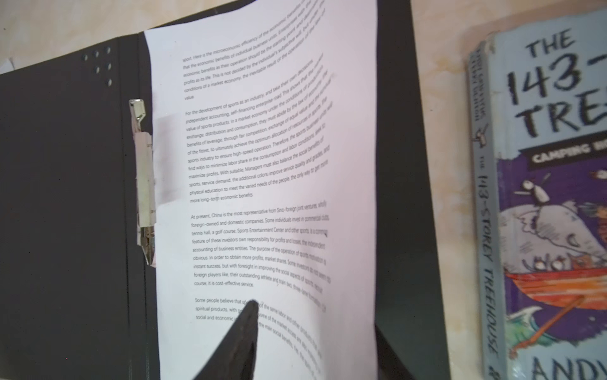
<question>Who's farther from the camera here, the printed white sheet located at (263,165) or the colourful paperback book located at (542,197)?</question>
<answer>the printed white sheet</answer>
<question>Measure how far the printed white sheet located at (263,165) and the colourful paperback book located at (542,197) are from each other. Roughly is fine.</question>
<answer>7 inches</answer>
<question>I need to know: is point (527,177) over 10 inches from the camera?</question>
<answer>no</answer>
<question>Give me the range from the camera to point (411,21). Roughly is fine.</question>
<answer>6 inches</answer>
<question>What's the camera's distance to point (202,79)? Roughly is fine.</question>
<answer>7 inches</answer>
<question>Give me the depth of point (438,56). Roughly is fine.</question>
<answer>6 inches</answer>
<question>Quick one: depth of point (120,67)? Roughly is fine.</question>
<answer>8 inches</answer>
